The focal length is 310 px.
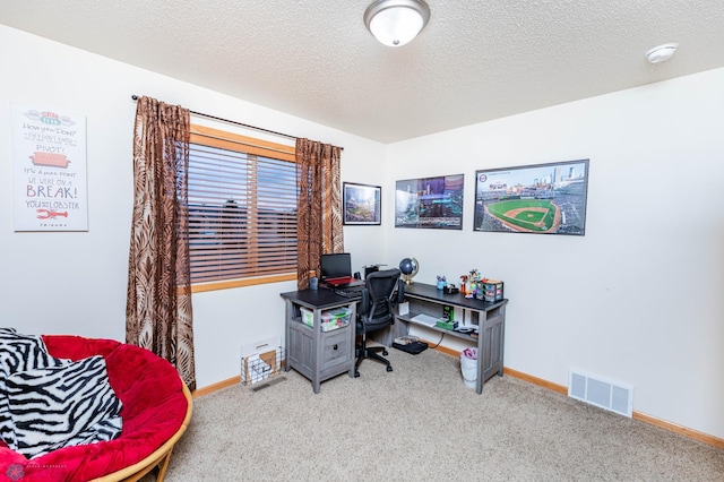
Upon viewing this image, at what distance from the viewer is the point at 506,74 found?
2.20 m

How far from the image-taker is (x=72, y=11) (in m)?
1.65

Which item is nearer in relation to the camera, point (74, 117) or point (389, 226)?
point (74, 117)

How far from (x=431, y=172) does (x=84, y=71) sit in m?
3.08

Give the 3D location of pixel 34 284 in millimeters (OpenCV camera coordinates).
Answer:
(-2028, 270, 1944)

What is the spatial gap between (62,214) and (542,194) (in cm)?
361

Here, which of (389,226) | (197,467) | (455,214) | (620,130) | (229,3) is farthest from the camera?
(389,226)

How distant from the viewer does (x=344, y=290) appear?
10.2ft

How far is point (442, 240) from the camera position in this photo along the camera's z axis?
140 inches

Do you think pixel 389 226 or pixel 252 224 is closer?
pixel 252 224

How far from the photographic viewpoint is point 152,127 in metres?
2.25

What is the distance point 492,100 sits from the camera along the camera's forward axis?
8.66 feet

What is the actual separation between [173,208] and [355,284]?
5.78ft

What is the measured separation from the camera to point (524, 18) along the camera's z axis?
1.62 metres

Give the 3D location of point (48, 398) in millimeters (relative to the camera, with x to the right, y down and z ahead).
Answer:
(-1634, 822, 1635)

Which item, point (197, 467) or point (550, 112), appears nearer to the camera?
point (197, 467)

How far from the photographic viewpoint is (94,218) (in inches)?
84.0

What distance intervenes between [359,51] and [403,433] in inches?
99.2

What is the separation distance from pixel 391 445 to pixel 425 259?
2.09 m

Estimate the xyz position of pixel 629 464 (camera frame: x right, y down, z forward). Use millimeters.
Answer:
(1631, 1362, 1914)

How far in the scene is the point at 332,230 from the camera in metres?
3.44

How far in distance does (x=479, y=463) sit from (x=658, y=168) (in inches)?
93.8

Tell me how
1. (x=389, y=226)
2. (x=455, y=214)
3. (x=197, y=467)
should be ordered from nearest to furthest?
(x=197, y=467), (x=455, y=214), (x=389, y=226)
